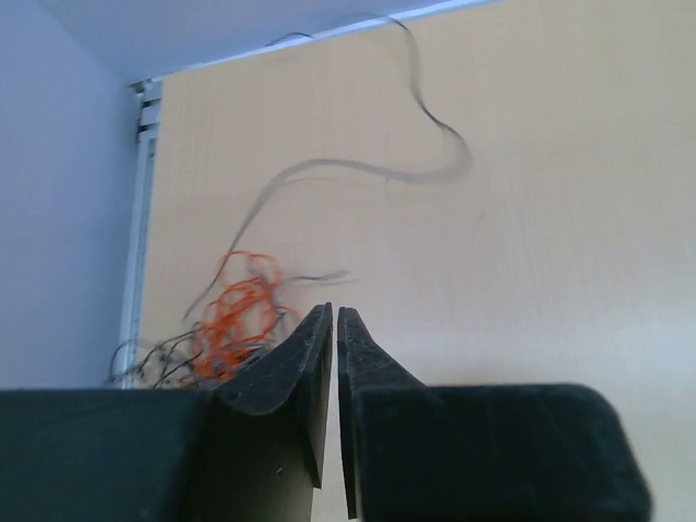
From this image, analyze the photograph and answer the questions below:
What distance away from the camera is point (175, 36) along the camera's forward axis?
15.60 inches

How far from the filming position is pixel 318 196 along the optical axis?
0.351 m

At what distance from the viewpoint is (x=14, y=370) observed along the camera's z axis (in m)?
0.305

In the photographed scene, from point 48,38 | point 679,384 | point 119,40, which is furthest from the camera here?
point 119,40

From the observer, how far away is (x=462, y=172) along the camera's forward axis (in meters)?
0.329

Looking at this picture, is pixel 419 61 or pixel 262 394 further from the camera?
pixel 419 61

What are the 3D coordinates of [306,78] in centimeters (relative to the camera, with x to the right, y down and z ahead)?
(-4.1, -17.2, 38.7)

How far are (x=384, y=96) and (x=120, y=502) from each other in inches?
14.70

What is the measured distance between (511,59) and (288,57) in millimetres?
200

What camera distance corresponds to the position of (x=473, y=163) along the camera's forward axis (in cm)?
32.9

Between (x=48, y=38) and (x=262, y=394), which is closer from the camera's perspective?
(x=262, y=394)

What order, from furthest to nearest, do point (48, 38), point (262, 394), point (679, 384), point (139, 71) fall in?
point (139, 71)
point (48, 38)
point (679, 384)
point (262, 394)

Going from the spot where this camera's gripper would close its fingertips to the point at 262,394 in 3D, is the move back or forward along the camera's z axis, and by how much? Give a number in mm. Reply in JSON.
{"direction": "back", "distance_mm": 73}

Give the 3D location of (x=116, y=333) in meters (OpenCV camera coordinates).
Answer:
(-0.211, 0.060, 0.380)

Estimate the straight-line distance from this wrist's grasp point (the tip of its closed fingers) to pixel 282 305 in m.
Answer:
0.189

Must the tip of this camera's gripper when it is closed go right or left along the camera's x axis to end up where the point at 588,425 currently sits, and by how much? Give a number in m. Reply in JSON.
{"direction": "right", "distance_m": 0.024}

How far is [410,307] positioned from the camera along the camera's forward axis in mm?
310

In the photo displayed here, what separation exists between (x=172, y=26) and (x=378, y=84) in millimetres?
199

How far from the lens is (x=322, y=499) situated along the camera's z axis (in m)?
0.287

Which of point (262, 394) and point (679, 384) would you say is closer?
point (262, 394)

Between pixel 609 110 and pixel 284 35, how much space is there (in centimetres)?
28.9

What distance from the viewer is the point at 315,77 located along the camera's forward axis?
1.264ft

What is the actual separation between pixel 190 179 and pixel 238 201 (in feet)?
0.187

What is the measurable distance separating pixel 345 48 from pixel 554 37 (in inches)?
6.96

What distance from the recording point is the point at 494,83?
34.4 centimetres

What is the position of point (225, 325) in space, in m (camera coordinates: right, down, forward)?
(-0.100, 0.046, 0.337)

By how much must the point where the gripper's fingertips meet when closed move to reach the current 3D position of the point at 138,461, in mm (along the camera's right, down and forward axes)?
(-12, 0, -115)
